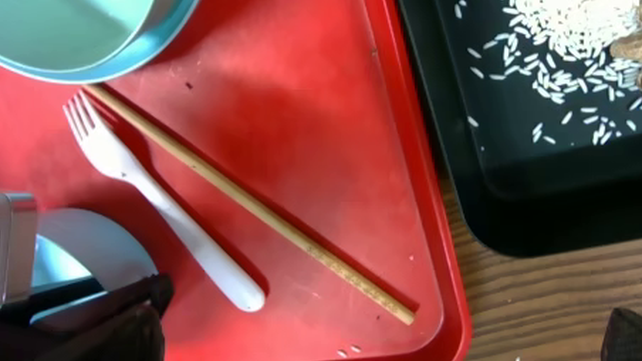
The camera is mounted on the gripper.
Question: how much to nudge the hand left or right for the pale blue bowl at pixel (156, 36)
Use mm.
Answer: 102 mm left

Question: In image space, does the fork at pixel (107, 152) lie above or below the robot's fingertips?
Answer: above

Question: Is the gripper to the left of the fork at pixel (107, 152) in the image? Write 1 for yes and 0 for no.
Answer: 0

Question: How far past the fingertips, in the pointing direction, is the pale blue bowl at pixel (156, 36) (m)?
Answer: 0.137 m

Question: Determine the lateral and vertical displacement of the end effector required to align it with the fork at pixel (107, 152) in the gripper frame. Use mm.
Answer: 150 mm left, 28 mm down

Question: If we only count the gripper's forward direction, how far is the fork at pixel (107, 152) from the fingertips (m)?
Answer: 0.155 m

